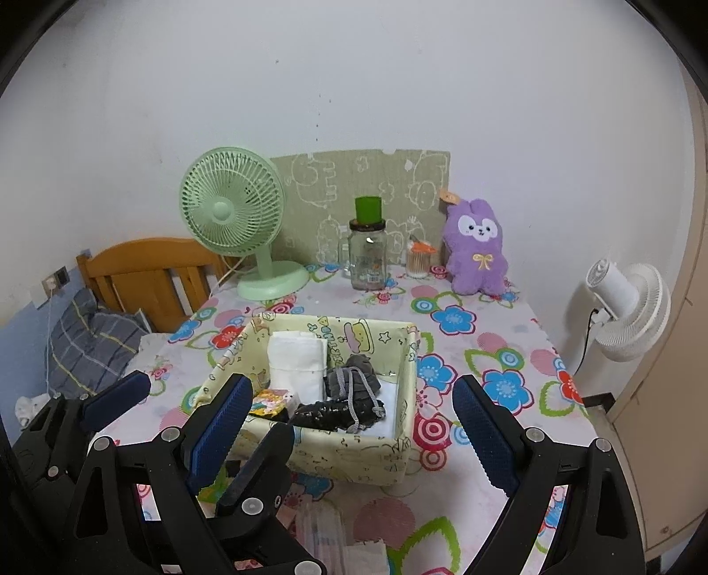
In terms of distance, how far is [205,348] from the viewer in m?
0.428

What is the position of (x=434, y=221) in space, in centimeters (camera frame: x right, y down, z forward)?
(19.7, -19.4, 60.9)

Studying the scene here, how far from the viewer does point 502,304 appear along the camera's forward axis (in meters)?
0.488

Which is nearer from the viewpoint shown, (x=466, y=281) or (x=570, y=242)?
(x=466, y=281)

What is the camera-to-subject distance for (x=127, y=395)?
0.114 meters

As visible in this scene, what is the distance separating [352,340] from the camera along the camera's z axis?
31.7 centimetres

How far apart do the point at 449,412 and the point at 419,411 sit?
0.123 ft

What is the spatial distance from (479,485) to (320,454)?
169 mm

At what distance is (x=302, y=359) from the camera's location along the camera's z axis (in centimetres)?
29.7

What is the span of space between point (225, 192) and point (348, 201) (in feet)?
0.985

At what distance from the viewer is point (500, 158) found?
50.1cm

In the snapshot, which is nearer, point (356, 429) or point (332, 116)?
point (356, 429)

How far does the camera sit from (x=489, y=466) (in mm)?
72

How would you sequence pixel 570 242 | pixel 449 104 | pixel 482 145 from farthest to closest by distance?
1. pixel 570 242
2. pixel 482 145
3. pixel 449 104

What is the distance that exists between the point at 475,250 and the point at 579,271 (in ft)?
1.431

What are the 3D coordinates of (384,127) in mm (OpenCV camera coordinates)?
(72, -388, 510)

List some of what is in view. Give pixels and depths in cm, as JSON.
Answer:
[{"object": "purple plush rabbit", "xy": [478, 247], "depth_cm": 50.2}, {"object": "yellow cartoon-print fabric basket", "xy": [354, 460], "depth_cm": 19.7}]

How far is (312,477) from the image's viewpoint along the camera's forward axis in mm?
241
